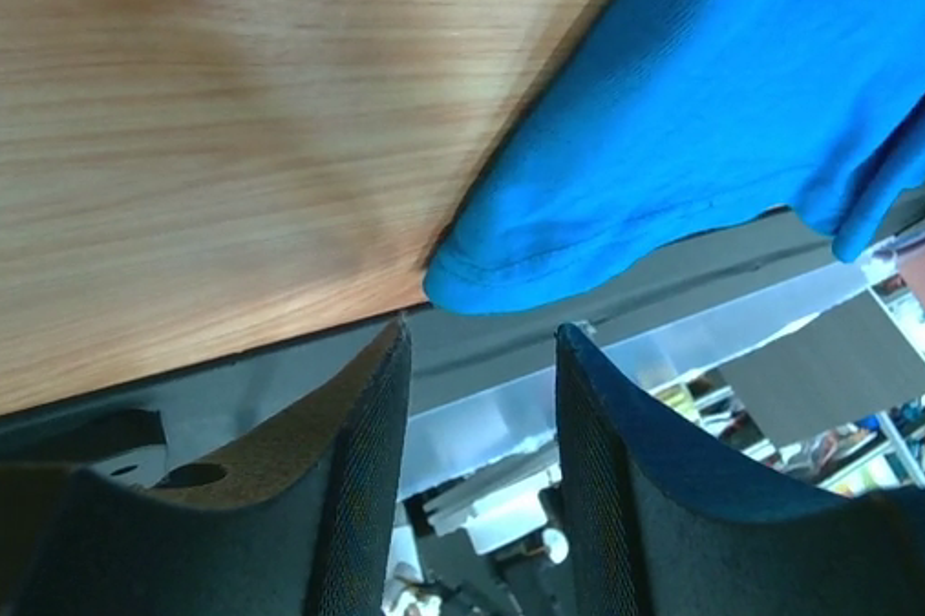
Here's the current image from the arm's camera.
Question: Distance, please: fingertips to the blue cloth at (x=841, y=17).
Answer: 8.9 centimetres.

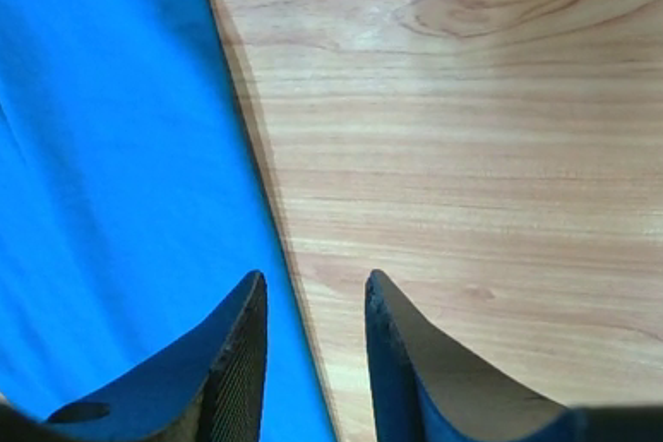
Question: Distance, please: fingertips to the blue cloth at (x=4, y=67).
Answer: 14.2 centimetres.

